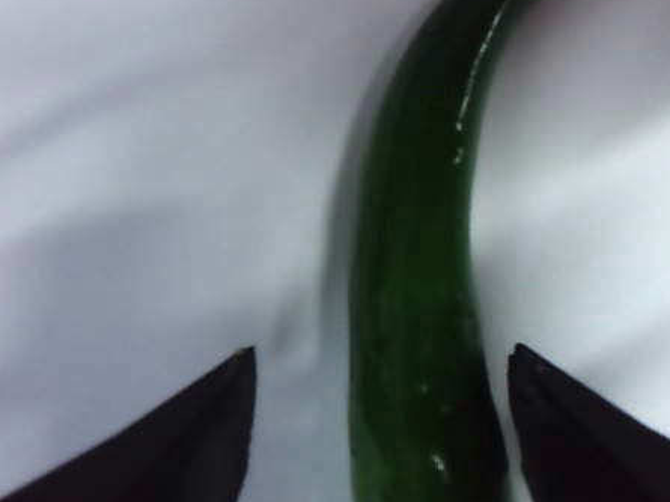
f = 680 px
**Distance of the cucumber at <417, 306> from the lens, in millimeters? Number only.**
123

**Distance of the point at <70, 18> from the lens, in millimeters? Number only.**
150

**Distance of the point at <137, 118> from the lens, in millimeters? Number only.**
150

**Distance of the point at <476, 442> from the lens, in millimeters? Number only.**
118

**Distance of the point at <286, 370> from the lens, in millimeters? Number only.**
149

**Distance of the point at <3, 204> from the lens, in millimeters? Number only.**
148

